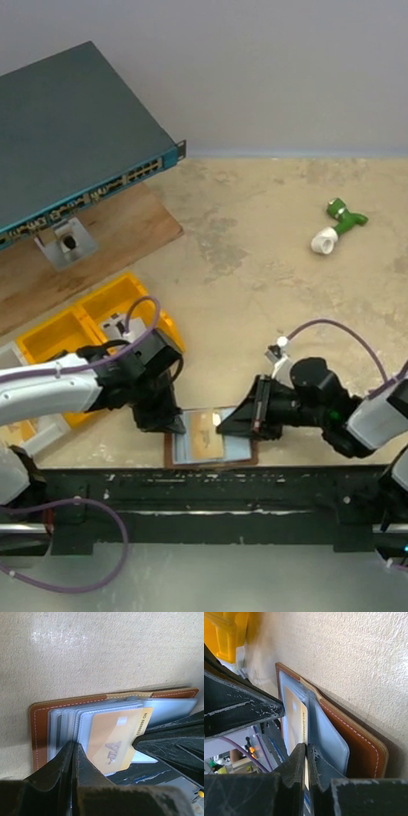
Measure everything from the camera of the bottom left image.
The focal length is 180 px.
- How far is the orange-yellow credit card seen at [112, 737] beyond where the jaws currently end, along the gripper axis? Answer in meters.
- 0.010 meters
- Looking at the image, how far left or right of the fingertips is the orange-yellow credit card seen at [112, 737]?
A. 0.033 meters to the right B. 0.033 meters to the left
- A. 0.033 meters to the right
